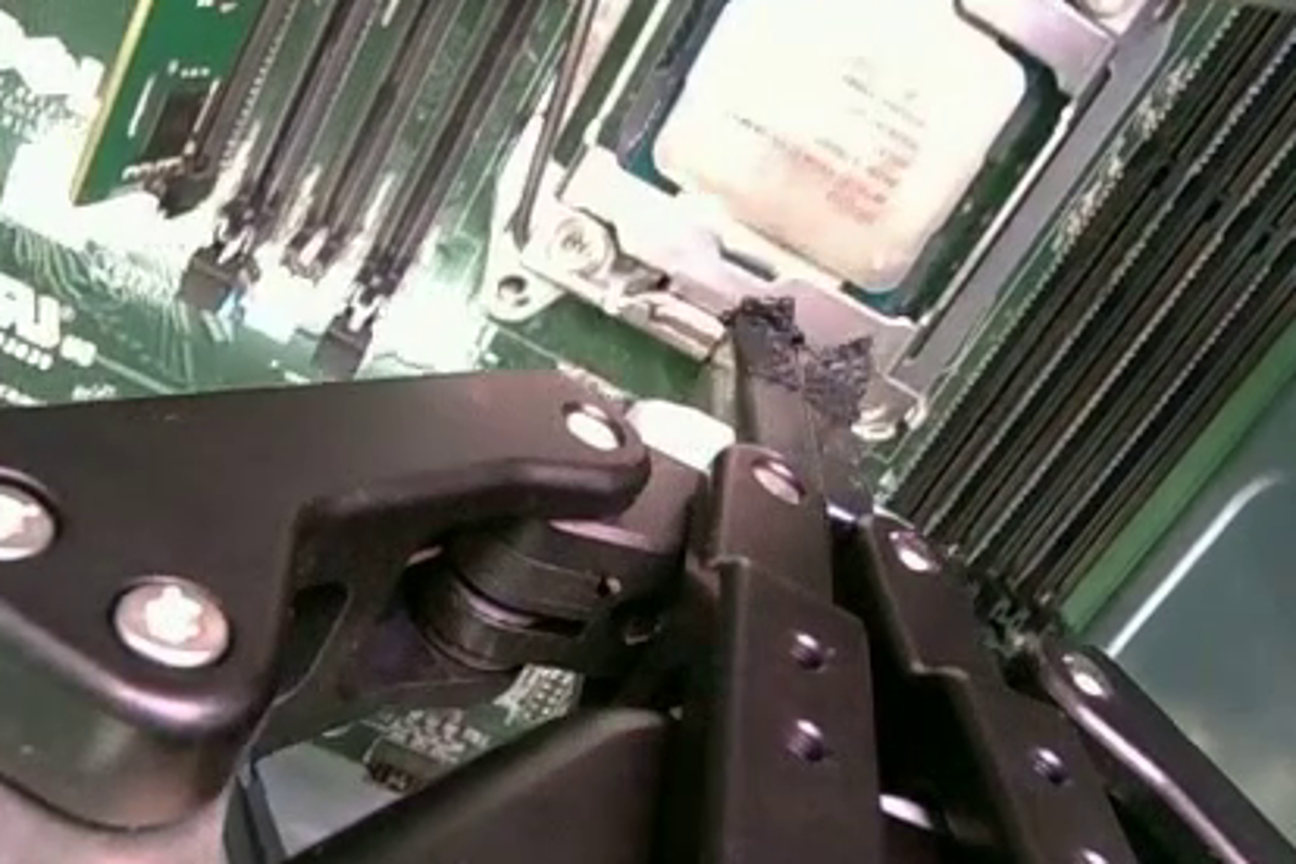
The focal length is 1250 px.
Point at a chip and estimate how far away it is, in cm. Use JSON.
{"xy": [843, 104], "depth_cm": 17.5}
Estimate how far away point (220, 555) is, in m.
0.077
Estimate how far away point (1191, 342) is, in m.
0.199
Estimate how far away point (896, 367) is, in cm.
19.7
